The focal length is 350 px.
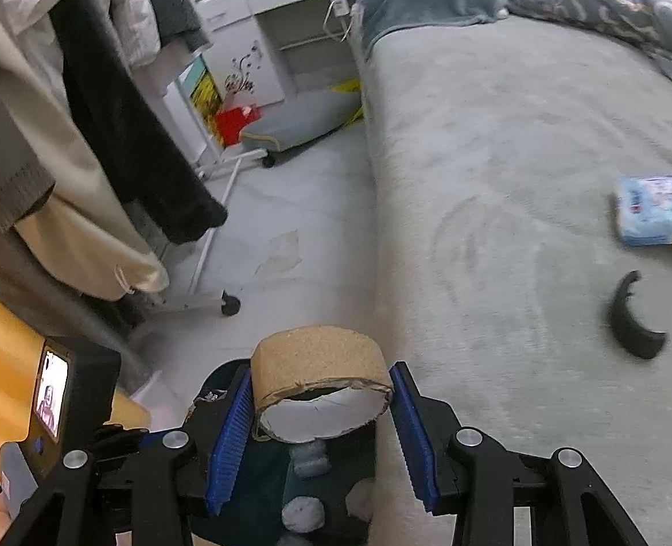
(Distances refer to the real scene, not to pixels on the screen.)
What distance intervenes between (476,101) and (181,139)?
1143mm

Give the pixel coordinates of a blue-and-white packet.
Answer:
[659, 208]

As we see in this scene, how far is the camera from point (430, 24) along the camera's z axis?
678mm

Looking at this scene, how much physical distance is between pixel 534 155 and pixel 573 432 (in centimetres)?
23.9

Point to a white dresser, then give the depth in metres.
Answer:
(265, 2), 1.118 metres

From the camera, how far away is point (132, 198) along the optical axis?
519 millimetres

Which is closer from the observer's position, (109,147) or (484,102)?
(484,102)

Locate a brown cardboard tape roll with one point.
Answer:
[320,380]

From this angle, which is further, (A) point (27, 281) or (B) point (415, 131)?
(A) point (27, 281)

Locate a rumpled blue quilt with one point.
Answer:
[639, 2]

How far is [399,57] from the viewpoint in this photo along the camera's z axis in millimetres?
553

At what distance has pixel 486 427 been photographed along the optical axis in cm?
15.3

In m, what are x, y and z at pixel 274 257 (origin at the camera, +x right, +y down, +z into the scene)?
(-0.162, -0.041, 0.921)

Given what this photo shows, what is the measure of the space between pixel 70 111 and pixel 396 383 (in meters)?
0.588

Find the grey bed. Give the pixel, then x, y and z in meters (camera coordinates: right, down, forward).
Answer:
[524, 179], at (0.156, -0.077, 0.255)

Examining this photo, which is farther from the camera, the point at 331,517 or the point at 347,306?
the point at 347,306

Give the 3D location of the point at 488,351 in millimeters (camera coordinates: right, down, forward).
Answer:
(85, 43, 180)

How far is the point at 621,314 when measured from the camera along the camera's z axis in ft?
0.475

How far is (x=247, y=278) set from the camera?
0.896 meters

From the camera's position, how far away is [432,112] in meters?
0.375

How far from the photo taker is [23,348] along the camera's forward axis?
40.1 cm

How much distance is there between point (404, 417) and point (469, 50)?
0.625 meters
